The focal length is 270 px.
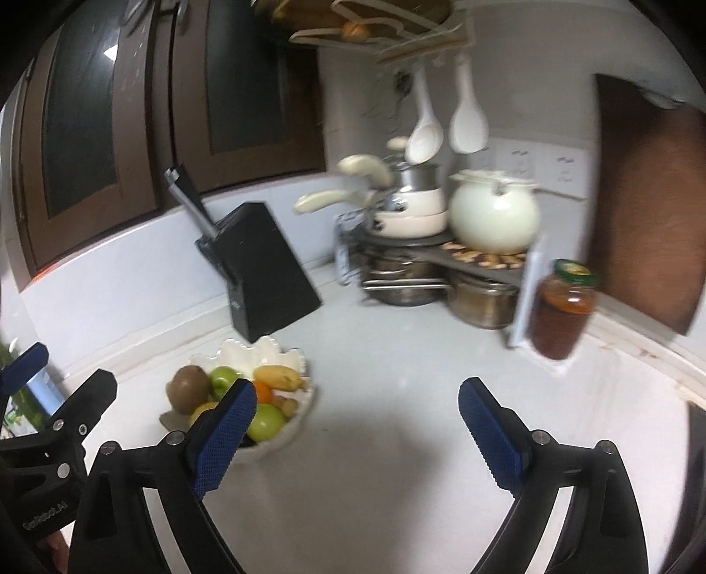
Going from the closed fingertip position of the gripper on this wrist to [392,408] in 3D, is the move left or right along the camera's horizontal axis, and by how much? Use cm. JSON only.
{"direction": "right", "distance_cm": 4.4}

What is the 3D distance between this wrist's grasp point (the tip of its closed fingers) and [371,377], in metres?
0.257

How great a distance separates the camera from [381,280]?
1.573ft

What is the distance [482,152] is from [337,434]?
0.560m

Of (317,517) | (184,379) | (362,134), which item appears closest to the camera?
(317,517)

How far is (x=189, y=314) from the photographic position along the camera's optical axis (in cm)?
46.3

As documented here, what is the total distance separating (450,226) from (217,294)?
47.9cm

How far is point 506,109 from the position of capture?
14.33 inches

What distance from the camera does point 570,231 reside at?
37.4 centimetres

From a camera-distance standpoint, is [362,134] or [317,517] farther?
[362,134]

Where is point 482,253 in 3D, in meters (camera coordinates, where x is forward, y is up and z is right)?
(0.402, 0.080, 0.204)

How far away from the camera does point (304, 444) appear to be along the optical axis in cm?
28.4

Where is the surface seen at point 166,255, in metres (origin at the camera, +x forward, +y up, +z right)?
(0.401, 0.087, -0.346)

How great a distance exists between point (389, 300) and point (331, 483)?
1.194 ft

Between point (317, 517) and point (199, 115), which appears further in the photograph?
point (199, 115)

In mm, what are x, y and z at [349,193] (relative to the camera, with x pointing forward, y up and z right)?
(422, 180, -12)

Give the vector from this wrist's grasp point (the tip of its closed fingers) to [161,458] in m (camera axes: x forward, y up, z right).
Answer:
(-0.074, -0.009, -0.059)

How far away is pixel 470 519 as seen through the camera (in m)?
0.184

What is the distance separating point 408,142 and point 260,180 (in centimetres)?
32.2

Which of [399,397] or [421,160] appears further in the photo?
[421,160]

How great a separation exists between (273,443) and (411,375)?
0.212 m

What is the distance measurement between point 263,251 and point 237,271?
53 mm

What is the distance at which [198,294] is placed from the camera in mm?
468

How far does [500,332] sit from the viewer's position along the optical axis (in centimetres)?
43.2

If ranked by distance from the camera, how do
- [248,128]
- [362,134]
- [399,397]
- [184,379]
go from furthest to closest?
[362,134]
[248,128]
[399,397]
[184,379]

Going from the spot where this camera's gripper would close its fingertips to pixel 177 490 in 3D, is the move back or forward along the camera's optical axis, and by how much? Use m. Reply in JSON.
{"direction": "back", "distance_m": 0.084}

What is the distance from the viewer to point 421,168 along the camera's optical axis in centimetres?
43.4
